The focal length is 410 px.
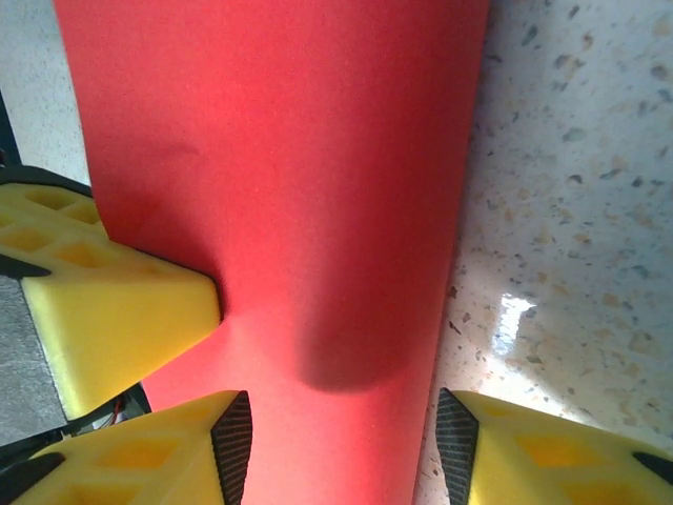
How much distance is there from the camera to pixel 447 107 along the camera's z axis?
0.246 feet

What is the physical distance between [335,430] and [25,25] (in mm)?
413

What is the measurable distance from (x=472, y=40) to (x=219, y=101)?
0.159 ft

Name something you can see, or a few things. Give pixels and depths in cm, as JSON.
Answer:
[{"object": "strip", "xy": [284, 158], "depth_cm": 8.0}]

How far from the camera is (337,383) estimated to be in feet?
0.323

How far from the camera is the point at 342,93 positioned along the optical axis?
0.070 m

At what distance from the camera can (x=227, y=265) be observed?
0.318ft

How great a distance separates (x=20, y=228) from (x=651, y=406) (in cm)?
13.8

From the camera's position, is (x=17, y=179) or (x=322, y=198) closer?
(x=322, y=198)

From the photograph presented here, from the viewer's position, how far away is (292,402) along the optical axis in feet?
0.350

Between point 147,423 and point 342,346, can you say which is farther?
point 342,346

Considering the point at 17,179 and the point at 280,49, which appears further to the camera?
the point at 17,179

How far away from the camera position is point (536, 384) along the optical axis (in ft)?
0.318

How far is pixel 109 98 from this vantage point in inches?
3.56

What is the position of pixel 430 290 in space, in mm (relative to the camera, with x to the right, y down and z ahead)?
(21, 8, 94)

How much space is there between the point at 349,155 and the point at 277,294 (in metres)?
0.037

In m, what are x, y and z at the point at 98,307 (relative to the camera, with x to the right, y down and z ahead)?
(-0.049, 0.010, 0.084)

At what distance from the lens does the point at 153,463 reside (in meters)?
0.067
